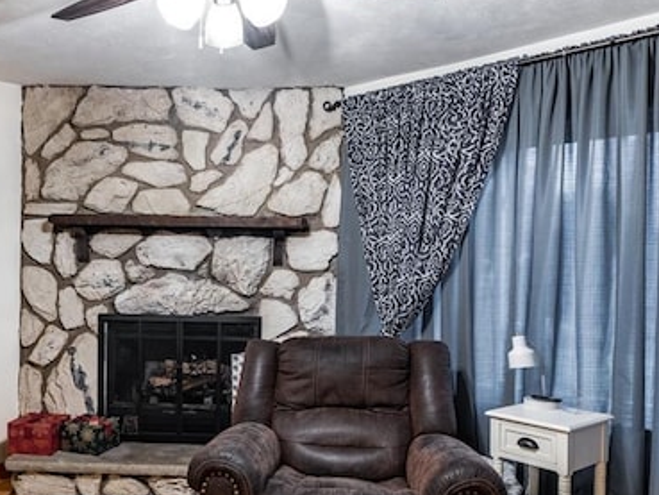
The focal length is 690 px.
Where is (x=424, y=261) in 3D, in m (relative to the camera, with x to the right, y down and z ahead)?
(0.47, 0.08, 3.61)

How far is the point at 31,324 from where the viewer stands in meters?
3.94

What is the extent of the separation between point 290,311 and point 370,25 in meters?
1.70

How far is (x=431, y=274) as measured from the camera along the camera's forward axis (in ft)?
11.7

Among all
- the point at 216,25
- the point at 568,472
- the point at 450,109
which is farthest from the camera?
the point at 450,109

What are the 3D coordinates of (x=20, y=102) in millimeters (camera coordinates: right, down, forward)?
(-1841, -869, 3939)

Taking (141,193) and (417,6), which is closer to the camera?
(417,6)

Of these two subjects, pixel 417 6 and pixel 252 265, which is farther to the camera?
pixel 252 265

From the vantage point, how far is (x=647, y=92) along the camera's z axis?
9.93ft

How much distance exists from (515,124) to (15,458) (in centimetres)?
307

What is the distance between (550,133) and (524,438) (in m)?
1.36

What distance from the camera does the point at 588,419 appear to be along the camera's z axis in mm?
2866

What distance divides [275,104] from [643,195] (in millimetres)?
1998

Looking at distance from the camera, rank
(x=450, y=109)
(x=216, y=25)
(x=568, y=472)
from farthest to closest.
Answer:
1. (x=450, y=109)
2. (x=568, y=472)
3. (x=216, y=25)

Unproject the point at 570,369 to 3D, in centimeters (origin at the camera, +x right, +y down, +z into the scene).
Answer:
(105, 54, 318)

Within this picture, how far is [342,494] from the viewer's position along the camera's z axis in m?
2.46

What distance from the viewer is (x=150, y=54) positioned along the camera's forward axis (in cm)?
335

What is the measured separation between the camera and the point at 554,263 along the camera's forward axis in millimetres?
3212

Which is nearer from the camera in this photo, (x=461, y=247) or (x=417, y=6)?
(x=417, y=6)

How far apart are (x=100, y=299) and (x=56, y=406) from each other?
704 millimetres

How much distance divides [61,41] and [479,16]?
1.87 m

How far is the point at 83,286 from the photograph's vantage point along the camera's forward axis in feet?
12.9

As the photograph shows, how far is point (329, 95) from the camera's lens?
4.06 meters
